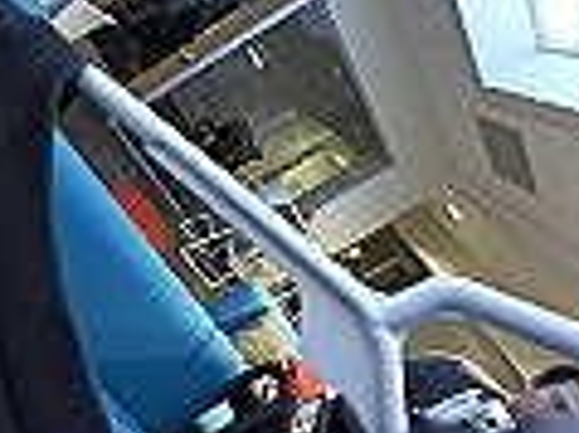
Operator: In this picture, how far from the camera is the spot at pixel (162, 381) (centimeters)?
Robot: Roughly 118.8 centimeters.
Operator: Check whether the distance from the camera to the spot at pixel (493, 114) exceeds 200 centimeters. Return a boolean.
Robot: True
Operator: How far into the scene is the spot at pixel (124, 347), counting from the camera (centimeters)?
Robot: Depth: 113.9 centimeters.
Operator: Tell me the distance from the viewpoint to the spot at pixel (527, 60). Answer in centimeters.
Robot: 315.0 centimeters from the camera.
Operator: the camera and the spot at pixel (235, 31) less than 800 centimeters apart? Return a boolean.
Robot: True
